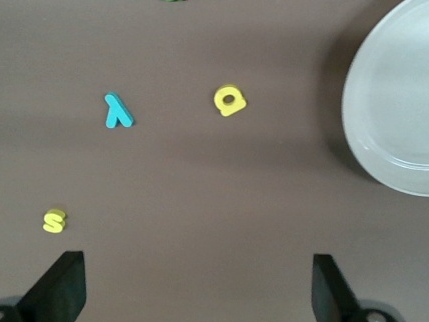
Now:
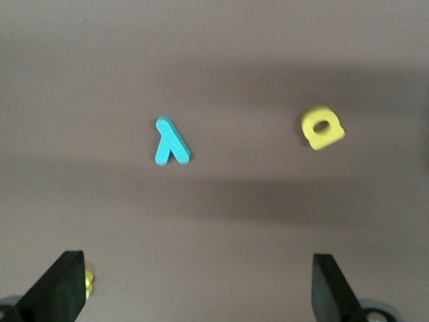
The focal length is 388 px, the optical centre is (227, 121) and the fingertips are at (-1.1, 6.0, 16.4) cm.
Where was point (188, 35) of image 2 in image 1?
[125, 31]
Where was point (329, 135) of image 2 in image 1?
[234, 105]
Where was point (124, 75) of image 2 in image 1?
[79, 61]
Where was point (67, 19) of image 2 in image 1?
[34, 19]
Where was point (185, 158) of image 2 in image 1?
[129, 123]
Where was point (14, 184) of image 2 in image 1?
[0, 144]
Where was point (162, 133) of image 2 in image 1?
[110, 104]
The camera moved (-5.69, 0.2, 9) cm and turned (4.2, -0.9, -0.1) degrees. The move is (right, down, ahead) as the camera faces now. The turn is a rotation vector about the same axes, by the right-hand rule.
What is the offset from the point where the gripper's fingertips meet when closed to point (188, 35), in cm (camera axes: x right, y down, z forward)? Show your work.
Match in image 1: (125, 31)
Lens distortion: small
Without the rotation = (125, 31) rotated by (-4.2, 0.9, 0.1) degrees = (133, 61)
Shift in x = 133 − 188 = -55 px
Pixels from centre = 133 − 227 = -94 px
Depth = (focal length × move right − pixels from centre × move ahead) / shift = (388 × (-5.69) − (-94) × 9) / (-55) = (-2207.72 − (-846)) / (-55) = -1361.72 / (-55) = 24.8 cm
Right of the camera = (x − centre x) × depth / focal length = (188 − 227) × 24.8 / 388 = -2.5 cm
Down from the camera = (y − centre y) × depth / focal length = (35 − 121) × 24.8 / 388 = -5.5 cm
Offset = (right, down, depth) − fingertips = (-2.5, -5.5, 24.8) − (-1.1, 6.0, 16.4) = (-1.4, -11.5, 8.4) cm
Is that point where the fingertips would close? no
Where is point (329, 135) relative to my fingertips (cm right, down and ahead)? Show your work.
Match in image 1: (234, 105)
Lens distortion: small
Without the rotation = (234, 105) rotated by (-4.2, 0.9, 0.1) degrees = (240, 133)
Shift in x = 240 − 329 = -89 px
Pixels from centre = 240 − 227 = 13 px
Depth = (focal length × move right − pixels from centre × move ahead) / shift = (388 × (-5.69) − 13 × 9) / (-89) = (-2207.72 − 117) / (-89) = -2324.72 / (-89) = 26.1 cm
Right of the camera = (x − centre x) × depth / focal length = (329 − 227) × 26.1 / 388 = 6.9 cm
Down from the camera = (y − centre y) × depth / focal length = (135 − 121) × 26.1 / 388 = 0.9 cm
Offset = (right, down, depth) − fingertips = (6.9, 0.9, 26.1) − (-1.1, 6.0, 16.4) = (8.0, -5.1, 9.7) cm
Is that point where the fingertips would close? no
